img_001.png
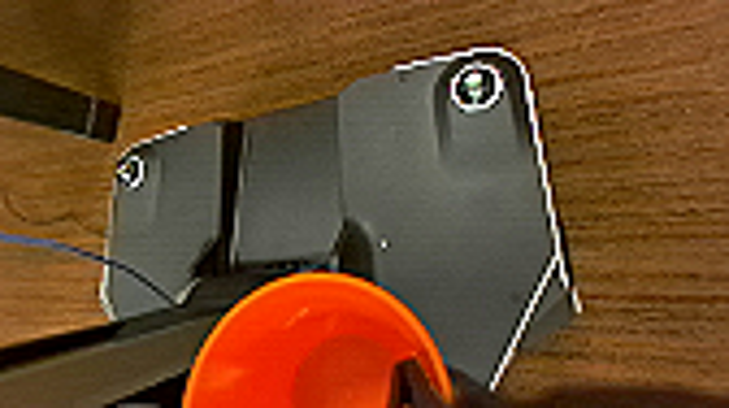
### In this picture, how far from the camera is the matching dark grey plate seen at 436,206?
Around 43 centimetres

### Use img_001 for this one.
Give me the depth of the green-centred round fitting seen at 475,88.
Around 43 centimetres

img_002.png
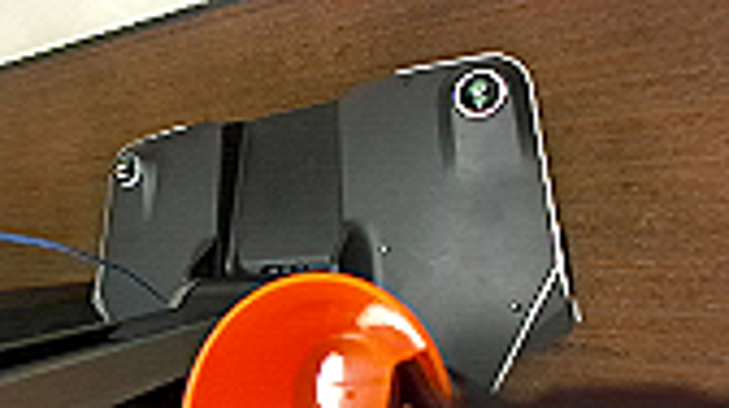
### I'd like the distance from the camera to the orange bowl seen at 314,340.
Around 17 centimetres

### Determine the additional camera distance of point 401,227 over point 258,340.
Around 29 centimetres

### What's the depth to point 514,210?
Around 40 centimetres

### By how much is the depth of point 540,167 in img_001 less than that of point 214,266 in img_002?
14 centimetres

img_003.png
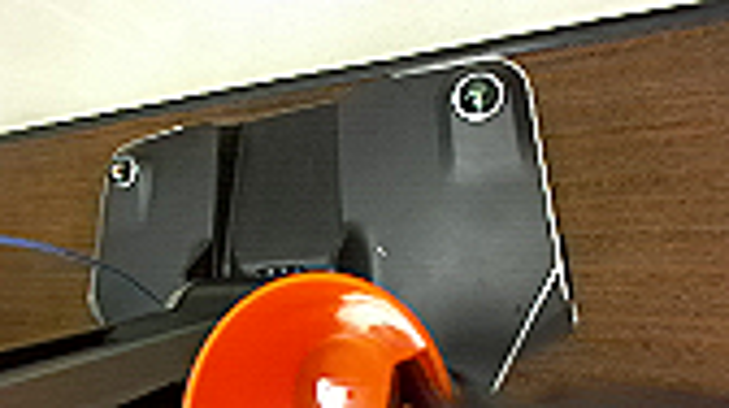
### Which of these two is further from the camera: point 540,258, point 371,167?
Point 371,167

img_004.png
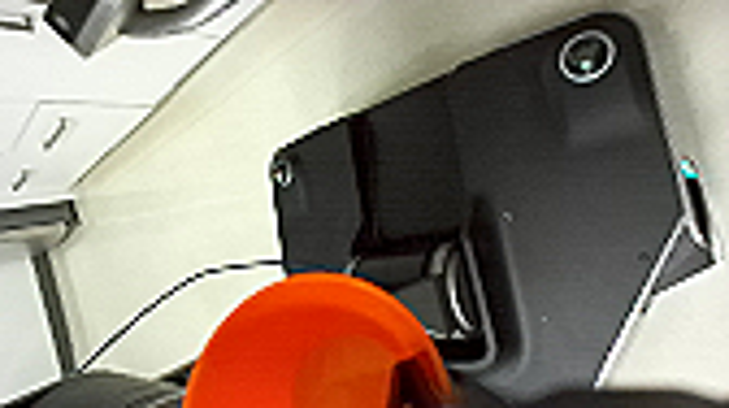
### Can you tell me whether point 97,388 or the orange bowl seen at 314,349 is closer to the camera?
The orange bowl seen at 314,349

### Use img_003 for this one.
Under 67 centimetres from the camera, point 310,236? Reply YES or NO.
YES

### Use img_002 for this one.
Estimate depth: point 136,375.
Around 20 centimetres

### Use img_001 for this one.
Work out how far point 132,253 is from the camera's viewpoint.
Around 62 centimetres

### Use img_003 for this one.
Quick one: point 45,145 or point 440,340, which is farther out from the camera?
Point 45,145

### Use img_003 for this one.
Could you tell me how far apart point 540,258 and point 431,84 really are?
Around 23 centimetres

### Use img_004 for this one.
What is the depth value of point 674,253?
Around 41 centimetres

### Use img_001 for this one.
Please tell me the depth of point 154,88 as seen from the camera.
Around 80 centimetres

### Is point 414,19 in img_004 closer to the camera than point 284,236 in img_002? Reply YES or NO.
NO

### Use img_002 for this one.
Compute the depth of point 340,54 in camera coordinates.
Around 64 centimetres

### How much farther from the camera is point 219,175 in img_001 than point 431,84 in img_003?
11 centimetres

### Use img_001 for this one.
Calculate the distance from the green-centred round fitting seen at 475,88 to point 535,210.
Around 15 centimetres

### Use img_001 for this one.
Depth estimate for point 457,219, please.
Around 42 centimetres

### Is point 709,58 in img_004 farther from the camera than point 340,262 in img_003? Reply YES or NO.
YES

